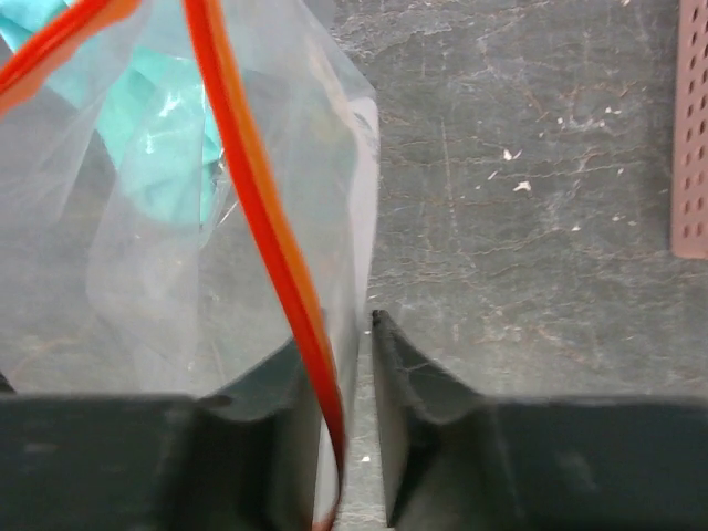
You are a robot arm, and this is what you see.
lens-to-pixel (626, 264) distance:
29.2 cm
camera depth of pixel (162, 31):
33.2 cm
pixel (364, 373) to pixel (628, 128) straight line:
25.4 cm
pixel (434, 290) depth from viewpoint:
31.8 cm
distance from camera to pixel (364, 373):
32.8 cm
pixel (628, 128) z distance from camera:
29.2 cm
